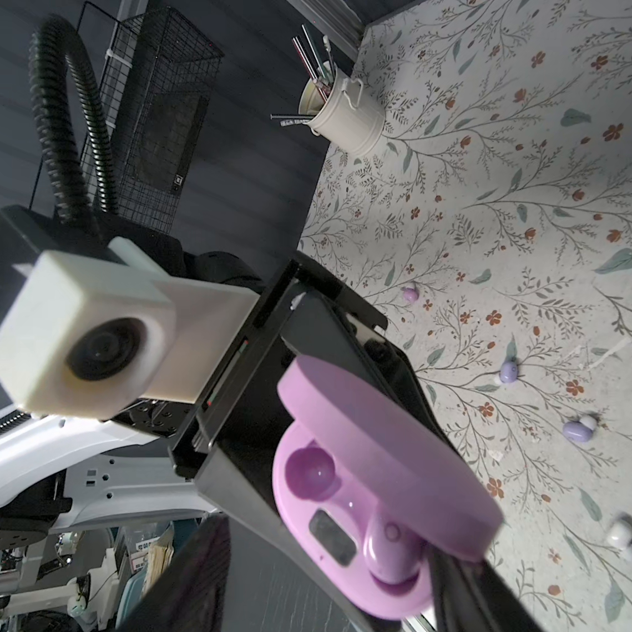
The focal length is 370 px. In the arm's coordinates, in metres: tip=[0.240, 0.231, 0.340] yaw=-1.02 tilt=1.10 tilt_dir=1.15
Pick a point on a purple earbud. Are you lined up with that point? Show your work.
Purple earbud: at (392, 547)
Where the gripper would land if lowered vertically: (338, 538)
Gap right in the image ≈ 0.016 m
Gap up in the image ≈ -0.001 m
Image right, in the arm's axes = (cos(yaw), sin(yaw)) = (cos(-1.02), sin(-1.02)) = (0.523, -0.852)
Image up, in the arm's axes = (-sin(yaw), cos(yaw)) = (0.852, 0.523)
Move = gap right × image right + gap up × image up = 0.016 × (0.523, -0.852) + (-0.001) × (0.852, 0.523) = (0.008, -0.014) m
Goal = tip + move = (0.240, 0.231) + (0.008, -0.014) = (0.248, 0.217) m
Length of the move = √(0.008² + (-0.014)²) = 0.016 m
Lined up (within 0.02 m)? 0.016 < 0.02, so yes
